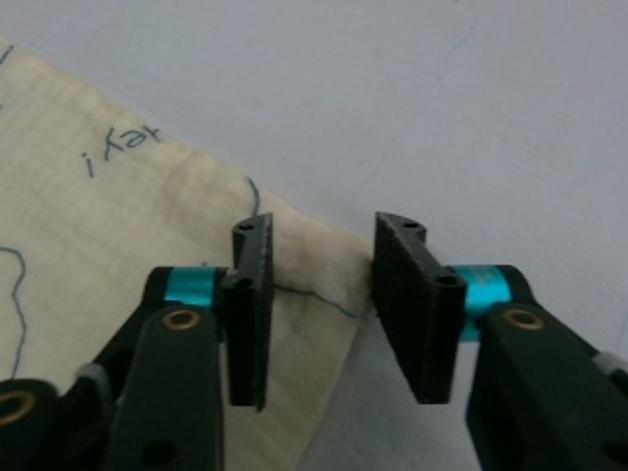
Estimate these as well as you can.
Check: the cloth located at (x=12, y=244) nearer than 30 cm to camera? Yes or no?
Answer: Yes.
Please report the distance between the lens and pixel (x=619, y=75). Round it.
Answer: About 14 cm from the camera.
Need the closer of pixel (x=362, y=250) and pixel (x=261, y=81) to the camera.
Answer: Pretty sure it's pixel (x=362, y=250).
what depth is pixel (x=377, y=134) at
Round it.
Answer: Looks like 13 cm.
what is distance of pixel (x=75, y=352) to the camera
Round it.
Answer: Close to 10 cm.
How far from the camera would you say pixel (x=358, y=326) is? Round it.
Answer: Depth: 11 cm.
